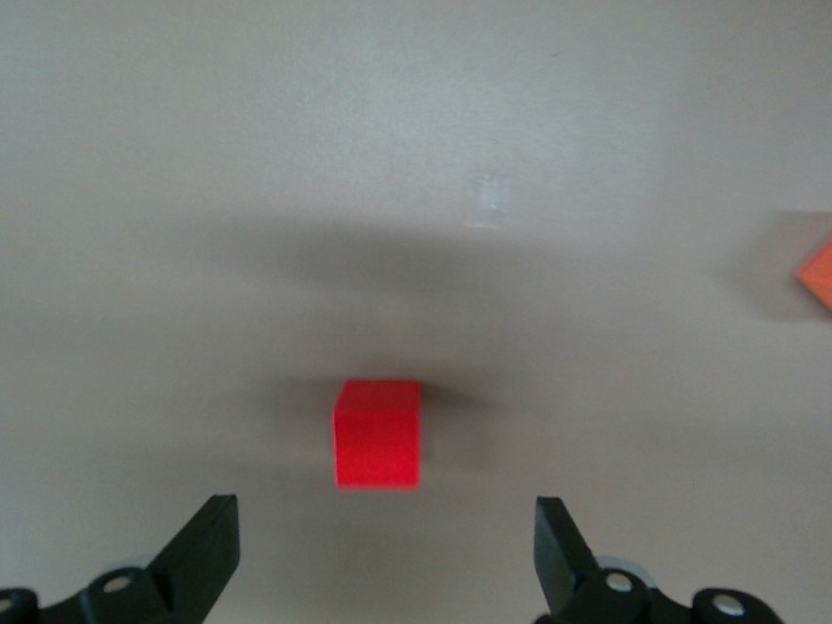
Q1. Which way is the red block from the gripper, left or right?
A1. Left, that's it.

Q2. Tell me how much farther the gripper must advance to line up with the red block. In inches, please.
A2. About 5 in along the axis.

